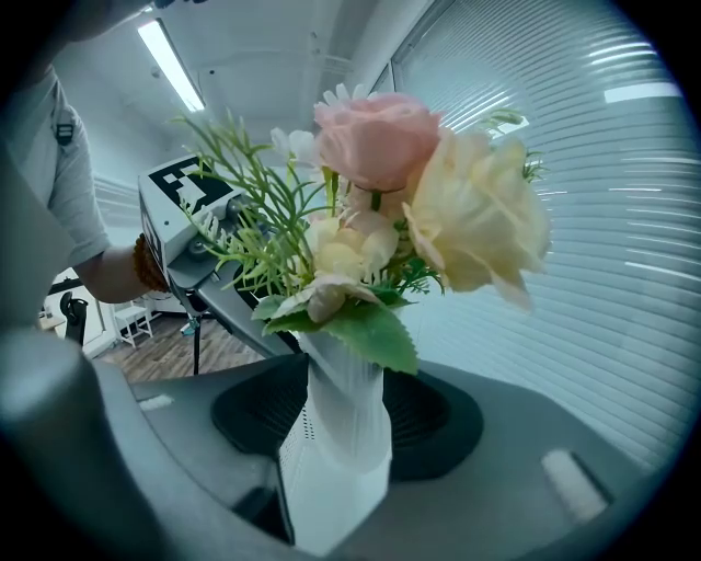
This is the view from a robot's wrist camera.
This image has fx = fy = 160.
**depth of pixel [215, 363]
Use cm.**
142.7

